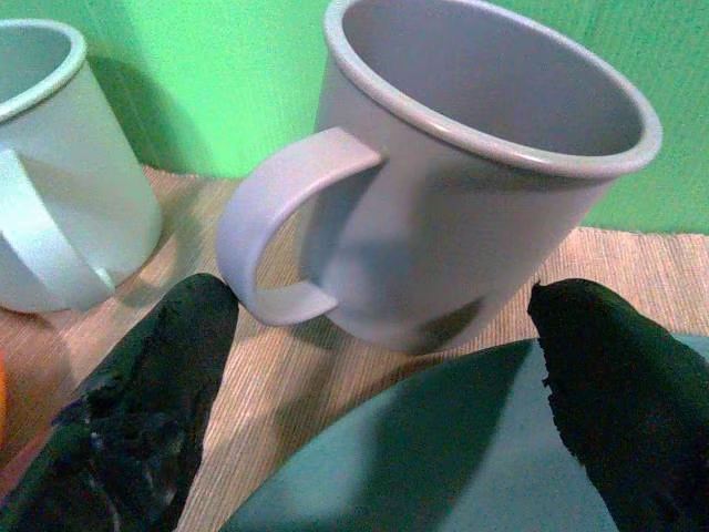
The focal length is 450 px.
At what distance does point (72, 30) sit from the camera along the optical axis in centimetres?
15.2

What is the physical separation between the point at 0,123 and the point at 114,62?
84 millimetres

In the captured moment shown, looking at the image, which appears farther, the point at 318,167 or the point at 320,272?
the point at 320,272

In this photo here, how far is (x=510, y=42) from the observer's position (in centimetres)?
12.9

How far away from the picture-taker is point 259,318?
9.8cm

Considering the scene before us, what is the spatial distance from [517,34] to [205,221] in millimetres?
141

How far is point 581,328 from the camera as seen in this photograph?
0.272 ft

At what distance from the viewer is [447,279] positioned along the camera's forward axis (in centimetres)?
10.7

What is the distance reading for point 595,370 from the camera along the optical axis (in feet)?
0.256

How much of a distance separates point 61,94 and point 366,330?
0.366ft

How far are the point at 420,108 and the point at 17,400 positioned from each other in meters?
0.154

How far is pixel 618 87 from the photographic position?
11.1 cm

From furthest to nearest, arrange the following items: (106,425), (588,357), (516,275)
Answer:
(516,275), (588,357), (106,425)

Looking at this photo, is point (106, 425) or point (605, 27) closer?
point (106, 425)

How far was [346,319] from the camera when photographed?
13.1cm

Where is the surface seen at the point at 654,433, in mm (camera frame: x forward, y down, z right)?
(65, 25, 43)

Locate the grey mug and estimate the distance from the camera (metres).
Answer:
(478, 166), 0.082 metres

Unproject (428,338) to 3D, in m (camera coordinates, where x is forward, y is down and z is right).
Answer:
(0.129, 0.022, 0.021)
